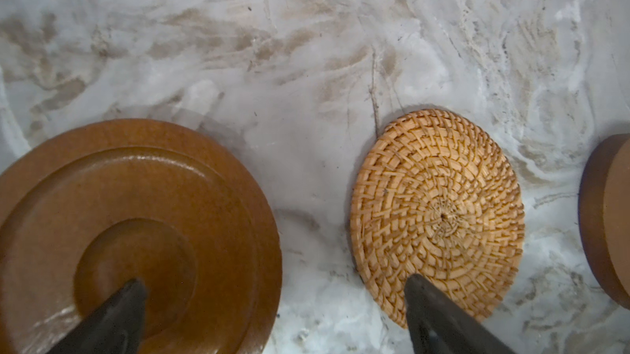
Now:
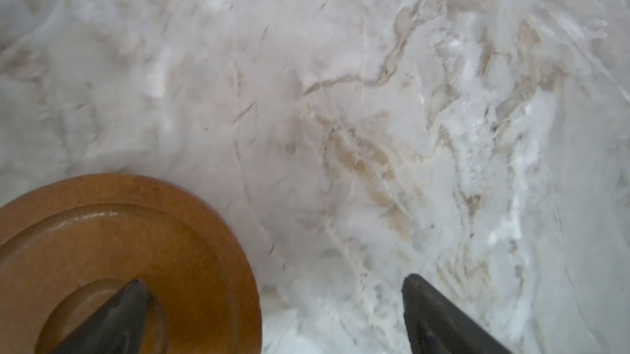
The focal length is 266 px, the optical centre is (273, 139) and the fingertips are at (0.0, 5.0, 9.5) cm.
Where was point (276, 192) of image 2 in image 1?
out of view
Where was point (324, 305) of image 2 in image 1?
[438, 23]
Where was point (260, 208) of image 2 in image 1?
out of view
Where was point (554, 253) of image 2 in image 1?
[604, 41]
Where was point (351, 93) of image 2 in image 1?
out of view
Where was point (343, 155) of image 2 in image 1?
out of view
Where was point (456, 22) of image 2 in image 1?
out of view
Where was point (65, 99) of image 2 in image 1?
out of view
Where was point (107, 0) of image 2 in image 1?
out of view
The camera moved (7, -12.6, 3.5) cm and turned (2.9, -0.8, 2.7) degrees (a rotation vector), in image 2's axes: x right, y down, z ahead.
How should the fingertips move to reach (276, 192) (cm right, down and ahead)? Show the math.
In image 1: out of view, so can't triangulate
Estimated depth ~ 11.9 cm
Right of the camera ~ 0.1 cm
Down from the camera ~ 2.2 cm
Offset = (right, down, depth) - fingertips = (0.1, 2.2, 11.9) - (0.0, 5.0, 9.5) = (0.1, -2.8, 2.4) cm
Between the fingers? no
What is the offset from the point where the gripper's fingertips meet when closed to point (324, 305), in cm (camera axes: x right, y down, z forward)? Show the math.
In image 1: (438, 23)
Lens distortion: small
Corrected for the turn = (438, 23) rotated by (-2.9, 0.8, -2.7) degrees = (434, 30)
Shift in y = 30 - 305 = -275 px
Pixels from centre = 30 - 139 = -109 px
Depth = (focal length * move down - pixels from centre * move ahead) / shift = (266 * (-12.6) - (-109) * 3.5) / (-275) = (-3351.6 - (-381.5)) / (-275) = -2970.1 / (-275) = 10.8 cm
Right of the camera ~ 2.1 cm
Down from the camera ~ 6.3 cm
Offset = (right, down, depth) - fingertips = (2.1, 6.3, 10.8) - (0.0, 5.0, 9.5) = (2.1, 1.3, 1.3) cm
Between the fingers? maybe
